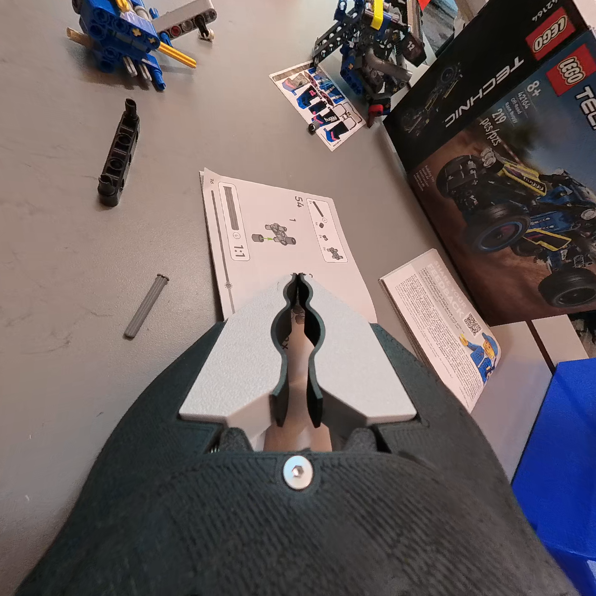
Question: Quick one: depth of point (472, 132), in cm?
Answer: 22

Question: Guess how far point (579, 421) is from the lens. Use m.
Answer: 0.24

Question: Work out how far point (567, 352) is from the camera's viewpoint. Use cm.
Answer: 38

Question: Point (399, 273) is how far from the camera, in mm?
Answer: 221

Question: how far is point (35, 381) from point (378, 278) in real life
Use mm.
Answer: 207

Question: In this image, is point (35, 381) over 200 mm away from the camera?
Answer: No.

